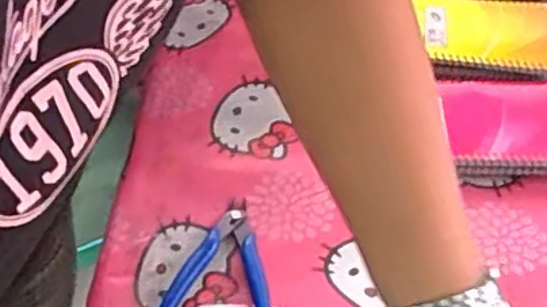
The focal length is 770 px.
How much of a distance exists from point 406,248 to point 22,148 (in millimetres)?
198

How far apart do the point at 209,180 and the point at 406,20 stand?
0.906 feet

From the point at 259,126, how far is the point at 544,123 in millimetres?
235

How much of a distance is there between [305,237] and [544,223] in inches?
7.16

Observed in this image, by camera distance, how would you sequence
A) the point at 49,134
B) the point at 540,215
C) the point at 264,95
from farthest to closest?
1. the point at 264,95
2. the point at 540,215
3. the point at 49,134

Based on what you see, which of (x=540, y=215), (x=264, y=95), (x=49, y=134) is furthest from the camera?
(x=264, y=95)

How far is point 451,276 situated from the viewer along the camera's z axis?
0.39m

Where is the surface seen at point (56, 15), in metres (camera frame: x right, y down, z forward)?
(-0.076, -0.048, 0.264)

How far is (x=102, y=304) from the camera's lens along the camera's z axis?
0.56m

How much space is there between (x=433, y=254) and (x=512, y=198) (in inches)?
9.87

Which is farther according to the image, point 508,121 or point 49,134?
point 508,121

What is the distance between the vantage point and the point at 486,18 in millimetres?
720

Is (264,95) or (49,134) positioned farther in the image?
(264,95)

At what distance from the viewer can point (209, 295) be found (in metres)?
0.56

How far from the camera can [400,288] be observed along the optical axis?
0.39 metres

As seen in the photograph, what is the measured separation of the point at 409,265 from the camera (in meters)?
0.39

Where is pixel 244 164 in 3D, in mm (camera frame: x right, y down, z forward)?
(-24, 8, 628)

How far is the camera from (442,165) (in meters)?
0.39

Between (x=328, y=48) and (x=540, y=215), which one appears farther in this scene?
(x=540, y=215)

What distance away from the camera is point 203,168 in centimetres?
62.4

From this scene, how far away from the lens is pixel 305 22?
1.236 feet

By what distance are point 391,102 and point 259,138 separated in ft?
0.89

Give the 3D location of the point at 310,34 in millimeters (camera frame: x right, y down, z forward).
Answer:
(18, -59, 379)
